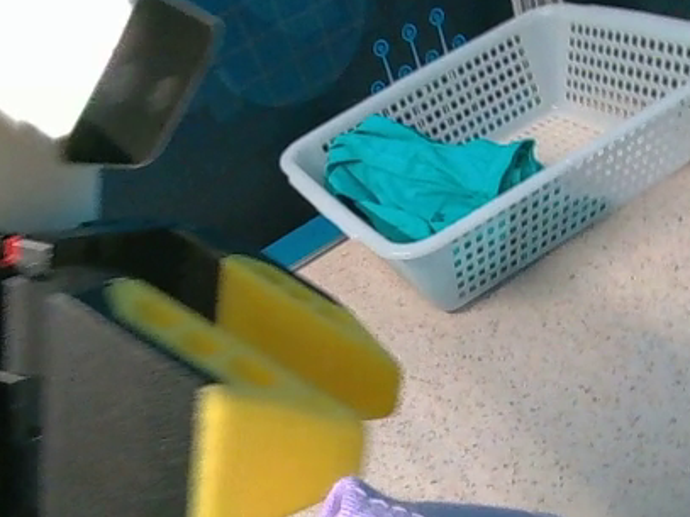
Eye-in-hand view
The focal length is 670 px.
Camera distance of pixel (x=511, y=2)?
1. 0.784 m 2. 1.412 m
1
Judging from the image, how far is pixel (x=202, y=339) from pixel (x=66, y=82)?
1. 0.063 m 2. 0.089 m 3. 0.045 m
1
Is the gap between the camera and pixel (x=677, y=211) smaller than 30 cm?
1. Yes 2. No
2
